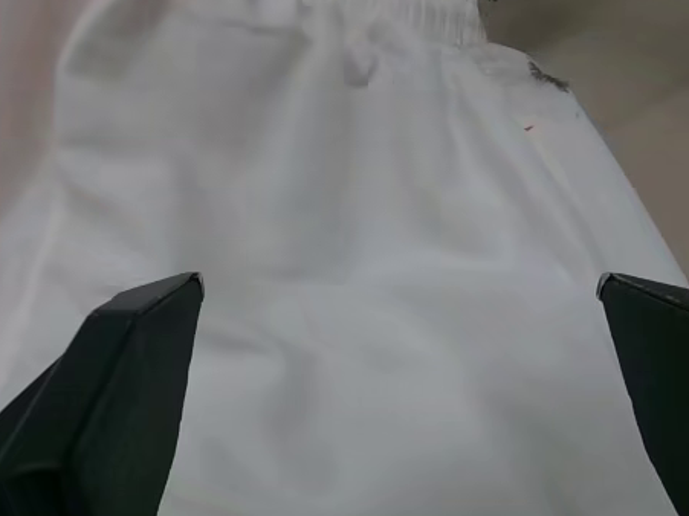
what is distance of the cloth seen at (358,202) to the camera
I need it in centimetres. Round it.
23 centimetres
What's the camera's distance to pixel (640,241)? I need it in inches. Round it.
9 inches
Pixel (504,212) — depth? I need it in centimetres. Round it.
23 centimetres
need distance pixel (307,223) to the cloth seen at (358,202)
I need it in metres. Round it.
0.02 metres
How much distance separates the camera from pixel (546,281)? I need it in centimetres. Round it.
20 centimetres
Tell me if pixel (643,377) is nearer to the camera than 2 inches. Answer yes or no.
no
